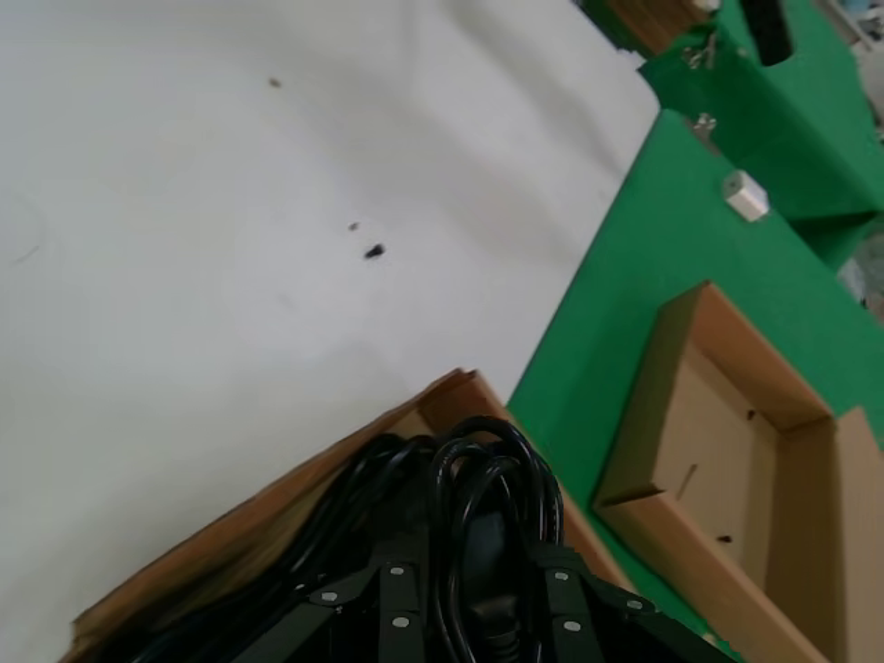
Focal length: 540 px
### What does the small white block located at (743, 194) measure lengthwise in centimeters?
6.9

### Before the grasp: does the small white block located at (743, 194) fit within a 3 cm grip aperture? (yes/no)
no

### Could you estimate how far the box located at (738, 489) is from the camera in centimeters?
44.2

